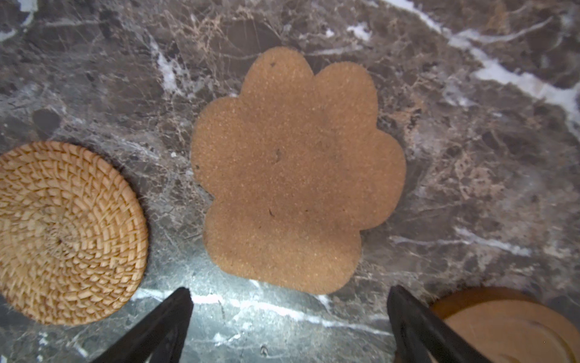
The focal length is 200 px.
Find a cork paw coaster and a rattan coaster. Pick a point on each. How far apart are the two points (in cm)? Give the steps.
Cork paw coaster: pixel (297, 164), depth: about 11.2 cm
Rattan coaster: pixel (73, 230), depth: about 12.2 cm
Difference across the image: about 13.8 cm
Depth difference = 12.2 - 11.2 = 1.0 cm
Distance = sqrt(difference across the image^2 + depth difference^2) = sqrt(13.8^2 + 1.0^2) = 13.8 cm
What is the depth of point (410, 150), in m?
0.115
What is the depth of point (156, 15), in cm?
11.2
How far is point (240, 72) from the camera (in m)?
0.114
